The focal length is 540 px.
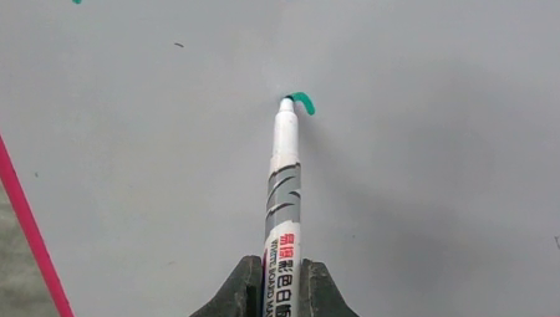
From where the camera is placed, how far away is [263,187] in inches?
8.63

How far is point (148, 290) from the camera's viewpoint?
247 mm

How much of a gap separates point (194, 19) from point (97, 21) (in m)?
0.030

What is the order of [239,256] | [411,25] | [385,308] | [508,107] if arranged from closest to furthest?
[411,25] < [508,107] < [239,256] < [385,308]

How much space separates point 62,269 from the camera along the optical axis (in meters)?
0.234

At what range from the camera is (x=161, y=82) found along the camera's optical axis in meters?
0.189

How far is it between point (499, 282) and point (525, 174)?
0.232 feet

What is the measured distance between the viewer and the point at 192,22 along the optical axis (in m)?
0.177

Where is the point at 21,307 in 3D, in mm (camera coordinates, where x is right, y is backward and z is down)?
(-144, -302, 84)

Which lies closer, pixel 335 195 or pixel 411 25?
pixel 411 25

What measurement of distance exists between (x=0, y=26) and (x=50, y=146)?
0.145 feet

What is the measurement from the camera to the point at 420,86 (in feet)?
0.652

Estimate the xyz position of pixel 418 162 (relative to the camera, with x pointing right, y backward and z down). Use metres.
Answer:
(0.057, -0.219, 0.002)

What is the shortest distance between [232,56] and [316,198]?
2.82 inches

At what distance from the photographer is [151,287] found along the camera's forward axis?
246 millimetres

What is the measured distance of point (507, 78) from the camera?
0.200 m

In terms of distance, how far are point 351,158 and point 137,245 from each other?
98 mm

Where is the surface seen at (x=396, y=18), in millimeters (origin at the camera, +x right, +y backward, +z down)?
(39, -183, -46)

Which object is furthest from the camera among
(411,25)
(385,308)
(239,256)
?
(385,308)

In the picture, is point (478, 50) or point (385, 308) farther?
point (385, 308)

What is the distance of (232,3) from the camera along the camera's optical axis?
175mm

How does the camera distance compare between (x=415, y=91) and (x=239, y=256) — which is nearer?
(x=415, y=91)

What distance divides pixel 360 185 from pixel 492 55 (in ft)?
0.234
